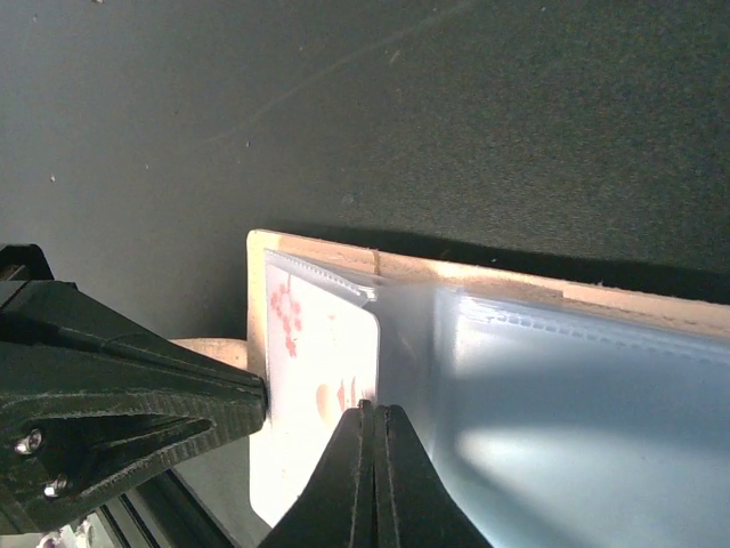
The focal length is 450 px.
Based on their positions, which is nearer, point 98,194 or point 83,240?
point 98,194

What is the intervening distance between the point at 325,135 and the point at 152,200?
118 millimetres

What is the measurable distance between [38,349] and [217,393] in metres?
0.049

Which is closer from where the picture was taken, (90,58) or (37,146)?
(90,58)

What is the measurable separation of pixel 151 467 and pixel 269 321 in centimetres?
6.0

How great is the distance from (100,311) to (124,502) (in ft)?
0.596

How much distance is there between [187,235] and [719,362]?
0.580ft

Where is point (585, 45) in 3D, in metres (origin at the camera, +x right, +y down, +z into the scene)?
(0.041, -0.042, 0.081)

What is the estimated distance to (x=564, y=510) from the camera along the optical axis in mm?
91

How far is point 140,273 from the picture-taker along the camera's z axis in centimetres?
22.3

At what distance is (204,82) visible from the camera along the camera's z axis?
16.9 cm

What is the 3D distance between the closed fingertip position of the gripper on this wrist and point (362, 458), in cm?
2.6

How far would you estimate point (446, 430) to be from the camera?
0.108 metres

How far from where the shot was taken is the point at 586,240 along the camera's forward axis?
0.084 m

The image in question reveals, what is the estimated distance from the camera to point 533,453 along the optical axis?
3.68 inches

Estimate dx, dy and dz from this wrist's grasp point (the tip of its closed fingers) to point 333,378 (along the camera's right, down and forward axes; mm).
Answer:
(-10, -6, 24)

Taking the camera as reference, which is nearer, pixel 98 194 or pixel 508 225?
pixel 508 225

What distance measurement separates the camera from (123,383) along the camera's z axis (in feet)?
0.405

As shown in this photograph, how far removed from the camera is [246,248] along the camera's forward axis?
6.18 inches

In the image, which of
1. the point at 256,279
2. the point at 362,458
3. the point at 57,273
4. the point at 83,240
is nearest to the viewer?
the point at 362,458

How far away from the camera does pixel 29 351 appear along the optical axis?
0.389 feet

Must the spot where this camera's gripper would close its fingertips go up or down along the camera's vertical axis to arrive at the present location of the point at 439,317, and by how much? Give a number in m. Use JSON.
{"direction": "up", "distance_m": 0.023}

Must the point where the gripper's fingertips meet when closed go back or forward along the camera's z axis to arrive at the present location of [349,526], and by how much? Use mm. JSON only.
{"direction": "back", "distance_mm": 42}

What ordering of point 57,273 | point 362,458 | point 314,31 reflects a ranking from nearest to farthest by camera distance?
point 362,458, point 314,31, point 57,273

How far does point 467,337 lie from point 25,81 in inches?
16.09

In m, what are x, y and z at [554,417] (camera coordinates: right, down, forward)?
(0.039, 0.029, 0.089)

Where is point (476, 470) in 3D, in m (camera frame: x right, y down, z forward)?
(0.027, 0.046, 0.104)
